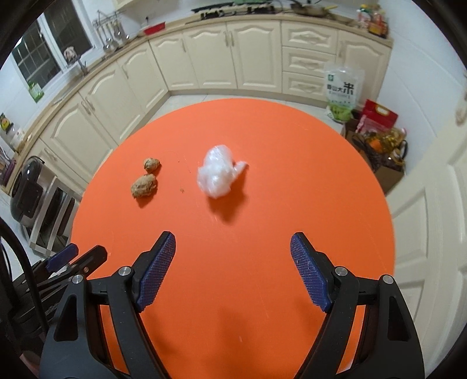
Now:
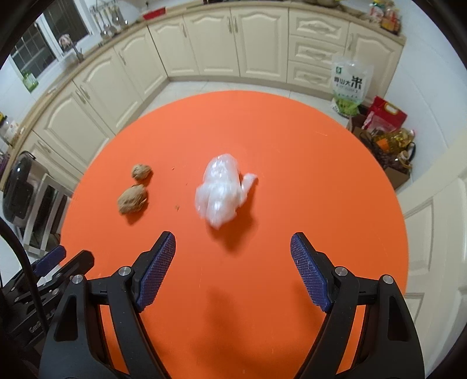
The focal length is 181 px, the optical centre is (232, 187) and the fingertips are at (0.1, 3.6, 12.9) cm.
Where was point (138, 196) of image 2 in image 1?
[149, 183]
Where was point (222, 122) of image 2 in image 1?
[219, 124]
